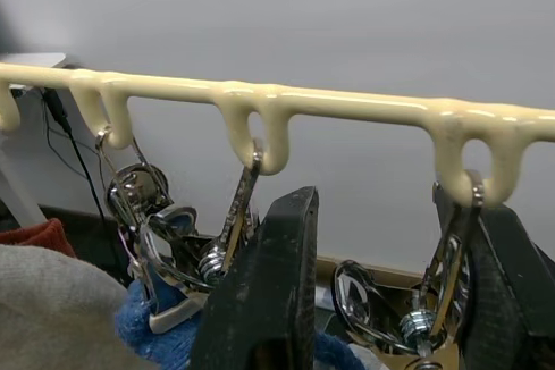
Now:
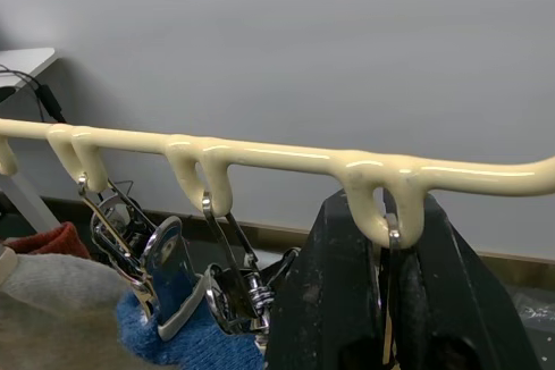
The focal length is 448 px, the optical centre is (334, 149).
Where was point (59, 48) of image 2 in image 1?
[70, 53]
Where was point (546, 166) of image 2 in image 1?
moved
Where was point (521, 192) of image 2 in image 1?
on the gripper
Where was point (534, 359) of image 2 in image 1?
on the gripper
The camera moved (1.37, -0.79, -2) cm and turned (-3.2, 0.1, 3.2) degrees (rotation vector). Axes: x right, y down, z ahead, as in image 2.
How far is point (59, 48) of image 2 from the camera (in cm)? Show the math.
Match in image 1: (70, 53)
Lens distortion: small
Corrected for the turn = (70, 53) rotated by (3.2, -0.1, -3.2) degrees = (60, 42)
Disparity in y = 42 - 48 = -6 px, too small to triangulate
Estimated depth: about 98.5 cm
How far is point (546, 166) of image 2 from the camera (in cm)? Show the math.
Match in image 1: it moved, so can't triangulate
Estimated depth: about 6.6 cm
